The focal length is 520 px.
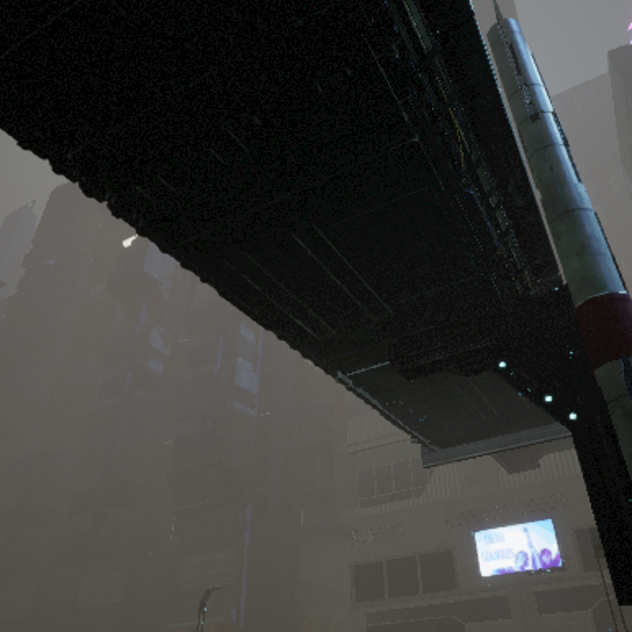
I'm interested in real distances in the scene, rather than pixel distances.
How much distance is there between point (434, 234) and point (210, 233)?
3301 millimetres

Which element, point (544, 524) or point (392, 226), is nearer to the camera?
point (392, 226)

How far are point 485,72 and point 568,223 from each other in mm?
3217

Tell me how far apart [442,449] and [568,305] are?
27.5 ft

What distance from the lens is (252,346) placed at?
176 ft

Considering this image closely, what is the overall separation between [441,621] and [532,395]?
101ft

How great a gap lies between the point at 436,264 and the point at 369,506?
35.2m

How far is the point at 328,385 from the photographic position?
56.8 m

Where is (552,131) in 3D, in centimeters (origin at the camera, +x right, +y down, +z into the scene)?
(457, -355, 962)

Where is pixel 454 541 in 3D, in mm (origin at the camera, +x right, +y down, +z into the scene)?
(9493, 15345, 34455)

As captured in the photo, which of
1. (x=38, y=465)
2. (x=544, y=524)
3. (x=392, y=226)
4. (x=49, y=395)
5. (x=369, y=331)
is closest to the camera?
(x=392, y=226)

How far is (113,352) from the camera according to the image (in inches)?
2395

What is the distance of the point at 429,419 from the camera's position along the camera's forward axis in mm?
13710

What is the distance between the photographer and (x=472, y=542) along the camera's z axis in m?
33.7

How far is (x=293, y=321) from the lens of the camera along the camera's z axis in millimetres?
9759

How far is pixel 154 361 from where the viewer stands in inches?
2324

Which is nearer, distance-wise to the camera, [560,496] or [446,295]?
[446,295]

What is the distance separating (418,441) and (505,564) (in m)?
22.7

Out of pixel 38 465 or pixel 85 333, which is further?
pixel 85 333

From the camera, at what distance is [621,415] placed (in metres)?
6.57

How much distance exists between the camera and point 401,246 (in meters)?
8.03

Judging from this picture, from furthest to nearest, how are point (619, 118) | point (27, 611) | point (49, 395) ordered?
point (49, 395) → point (27, 611) → point (619, 118)

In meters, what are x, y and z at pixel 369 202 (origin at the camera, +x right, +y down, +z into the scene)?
(0.77, -1.58, 7.29)
